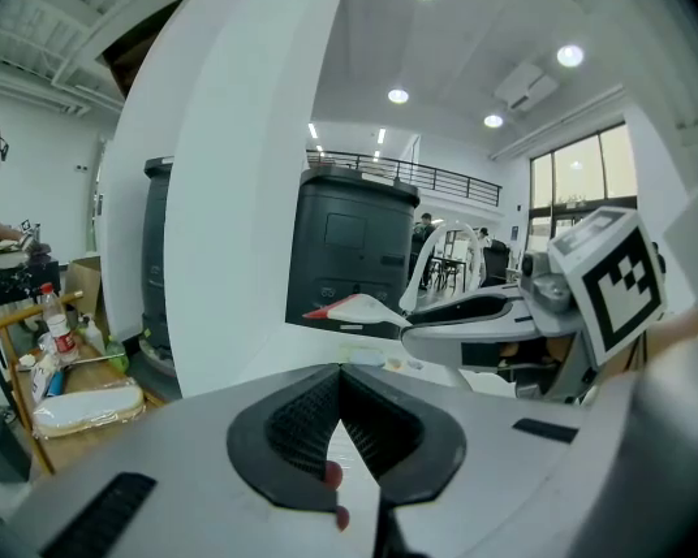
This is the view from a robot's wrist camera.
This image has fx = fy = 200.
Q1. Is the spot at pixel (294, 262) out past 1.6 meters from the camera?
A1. Nope

